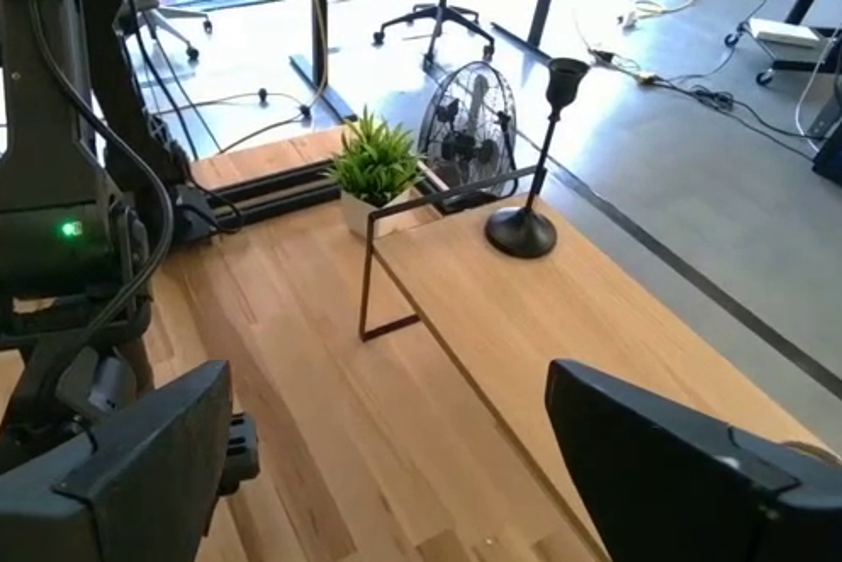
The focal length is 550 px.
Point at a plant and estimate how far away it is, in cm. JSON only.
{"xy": [374, 172], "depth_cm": 66.2}
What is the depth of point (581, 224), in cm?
214.8
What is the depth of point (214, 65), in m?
2.997
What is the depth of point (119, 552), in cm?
6.4
